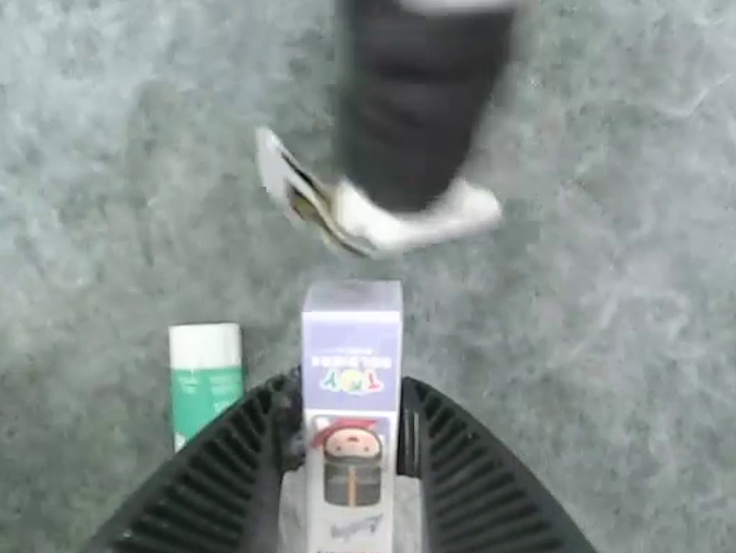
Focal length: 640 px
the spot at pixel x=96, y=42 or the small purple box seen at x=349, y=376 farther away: The spot at pixel x=96, y=42.
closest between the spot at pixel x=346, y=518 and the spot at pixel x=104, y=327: The spot at pixel x=346, y=518.
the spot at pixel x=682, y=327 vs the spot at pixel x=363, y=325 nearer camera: The spot at pixel x=363, y=325.
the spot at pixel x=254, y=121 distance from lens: 207 mm.
